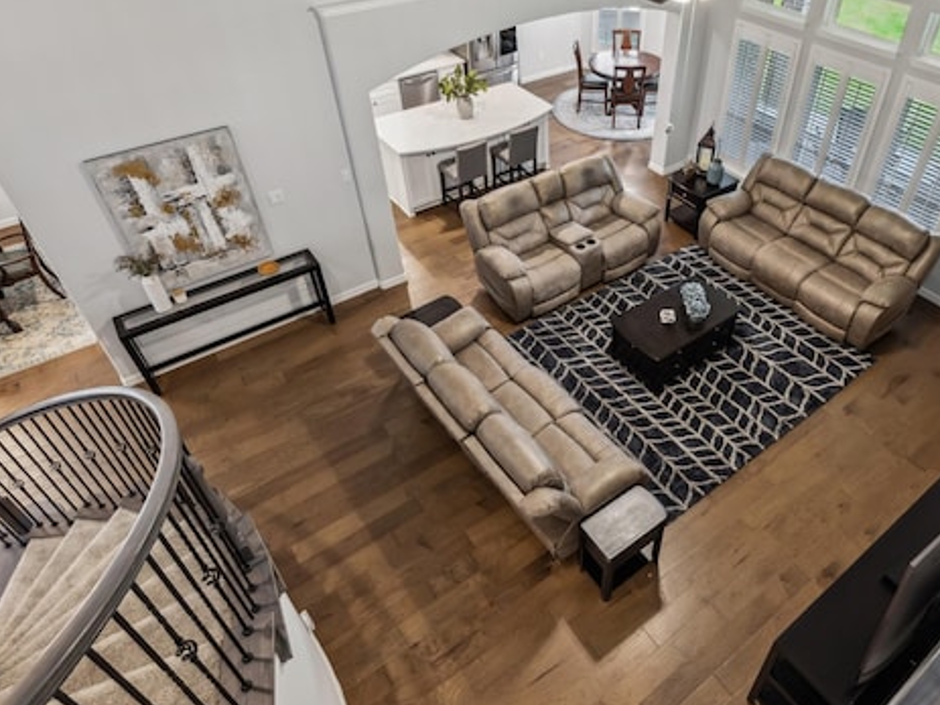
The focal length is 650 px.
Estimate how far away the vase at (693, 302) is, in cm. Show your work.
Opposite edges: (688, 281), (701, 322)
Real span: about 38.4 cm
Span in the image = sqrt((701 - 688)^2 + (322 - 281)^2) = 43 px
Distance = focal length * real span / span in the image = 650 * 38.4 / 43 = 580.5 cm
